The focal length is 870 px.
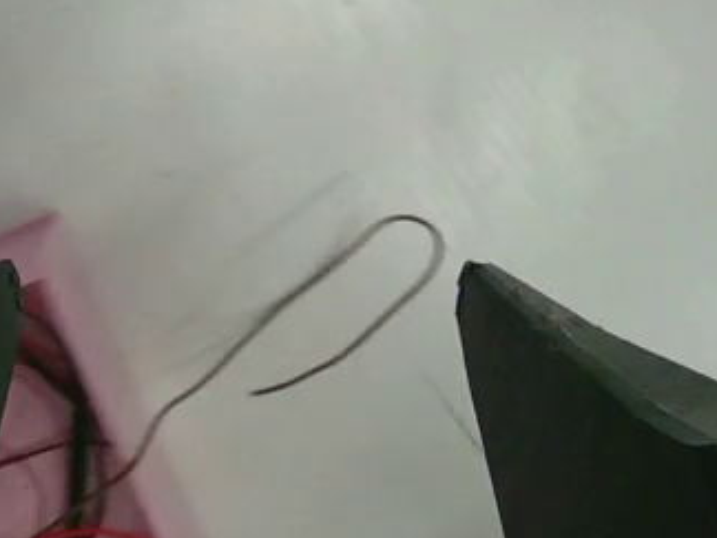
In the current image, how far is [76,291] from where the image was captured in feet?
0.971

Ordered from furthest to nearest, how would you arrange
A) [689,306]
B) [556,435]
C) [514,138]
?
[689,306], [514,138], [556,435]

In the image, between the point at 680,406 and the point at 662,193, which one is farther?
the point at 662,193

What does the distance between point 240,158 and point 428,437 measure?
138 millimetres

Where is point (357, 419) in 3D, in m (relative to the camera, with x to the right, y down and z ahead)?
(-0.001, 0.059, 0.353)

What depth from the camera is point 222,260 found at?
321 mm

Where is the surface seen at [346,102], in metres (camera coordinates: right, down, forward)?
(-0.005, -0.061, 0.316)

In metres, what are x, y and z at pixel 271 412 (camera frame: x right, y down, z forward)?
(-0.035, 0.055, 0.343)

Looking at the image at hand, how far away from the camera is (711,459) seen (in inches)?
3.03

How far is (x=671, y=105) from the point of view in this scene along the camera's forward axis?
0.350 m

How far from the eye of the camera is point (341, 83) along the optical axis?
1.029ft

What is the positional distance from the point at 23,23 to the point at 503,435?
0.743 ft

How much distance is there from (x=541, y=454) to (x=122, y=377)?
22.5cm

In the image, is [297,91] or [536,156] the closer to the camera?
[297,91]

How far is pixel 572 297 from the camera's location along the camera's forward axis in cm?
36.2

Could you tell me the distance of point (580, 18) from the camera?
0.330 meters

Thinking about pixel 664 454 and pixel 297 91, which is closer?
pixel 664 454

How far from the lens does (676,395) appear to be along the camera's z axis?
95 mm

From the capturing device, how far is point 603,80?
0.339 metres

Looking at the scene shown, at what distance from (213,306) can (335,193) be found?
0.062 meters

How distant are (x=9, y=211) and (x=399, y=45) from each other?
0.153 meters

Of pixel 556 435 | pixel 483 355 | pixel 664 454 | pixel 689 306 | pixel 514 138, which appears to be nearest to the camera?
pixel 664 454

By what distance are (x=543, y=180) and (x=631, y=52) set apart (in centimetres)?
5.9
